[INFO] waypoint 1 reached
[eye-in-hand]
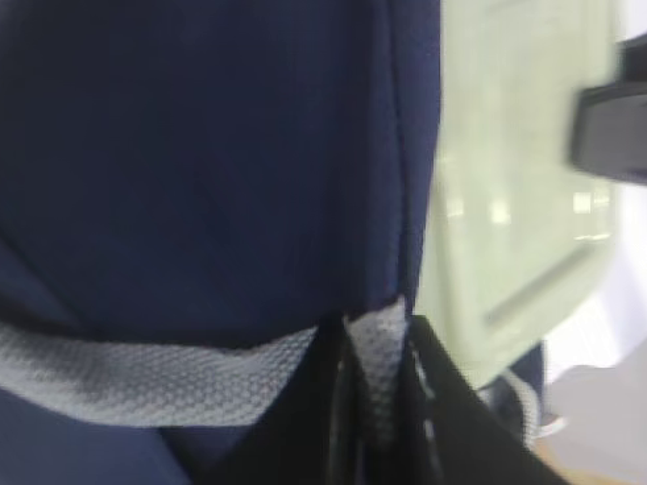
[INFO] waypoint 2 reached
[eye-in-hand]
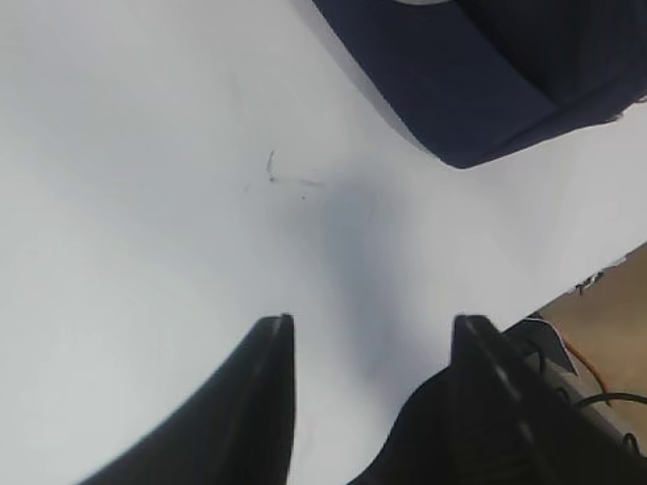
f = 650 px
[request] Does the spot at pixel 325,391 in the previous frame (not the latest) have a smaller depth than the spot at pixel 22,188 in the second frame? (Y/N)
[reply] Y.
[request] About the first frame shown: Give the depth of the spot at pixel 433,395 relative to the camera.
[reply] Approx. 0.089 m.
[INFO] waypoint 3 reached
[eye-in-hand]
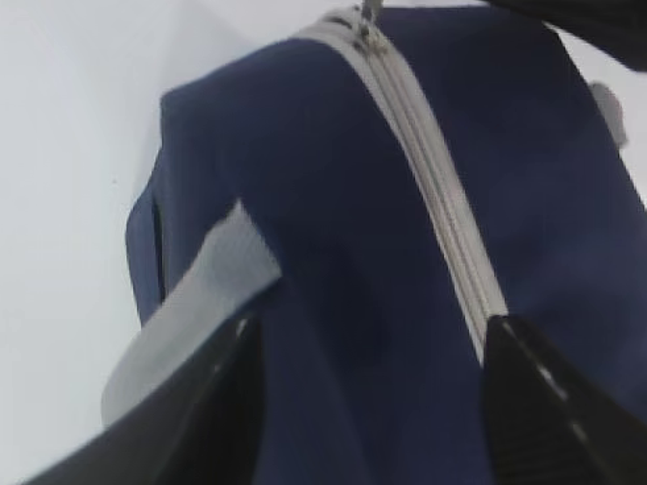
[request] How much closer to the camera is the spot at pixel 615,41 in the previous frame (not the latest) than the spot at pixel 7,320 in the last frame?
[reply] 0.123 m.
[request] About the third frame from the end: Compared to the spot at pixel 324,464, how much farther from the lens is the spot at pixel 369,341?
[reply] Approx. 0.029 m.
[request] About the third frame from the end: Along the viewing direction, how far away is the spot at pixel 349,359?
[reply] Approx. 0.100 m.
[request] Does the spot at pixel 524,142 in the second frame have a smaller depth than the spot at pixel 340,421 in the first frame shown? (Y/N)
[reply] N.
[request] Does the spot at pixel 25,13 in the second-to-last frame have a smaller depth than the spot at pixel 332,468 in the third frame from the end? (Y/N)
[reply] N.
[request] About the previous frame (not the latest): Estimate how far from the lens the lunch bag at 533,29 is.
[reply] Approx. 0.238 m.
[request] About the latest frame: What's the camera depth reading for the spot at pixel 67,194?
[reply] Approx. 0.346 m.
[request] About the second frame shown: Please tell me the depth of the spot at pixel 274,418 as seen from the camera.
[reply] Approx. 0.099 m.
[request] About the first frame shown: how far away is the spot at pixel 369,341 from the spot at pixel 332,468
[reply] Approx. 0.032 m.
